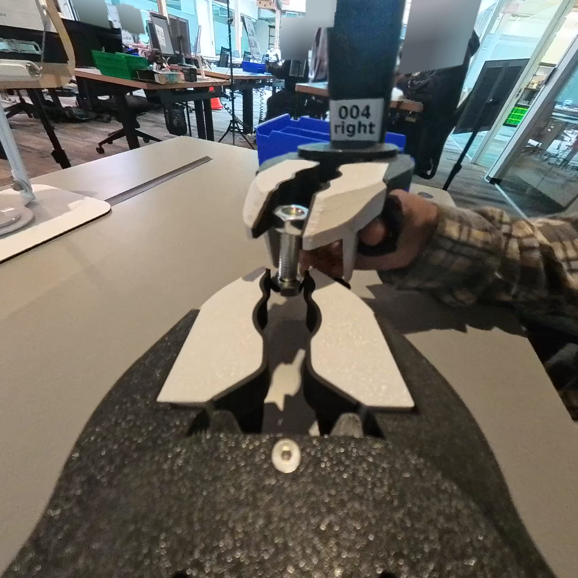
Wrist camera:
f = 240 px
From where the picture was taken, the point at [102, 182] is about 43 cm away.
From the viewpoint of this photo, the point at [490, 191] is 309 cm away.
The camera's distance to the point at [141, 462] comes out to 5 cm.
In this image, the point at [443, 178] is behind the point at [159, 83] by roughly 127 cm.
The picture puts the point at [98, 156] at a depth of 250 cm.
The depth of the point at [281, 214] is 11 cm.
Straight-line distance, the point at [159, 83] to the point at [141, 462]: 251 cm.
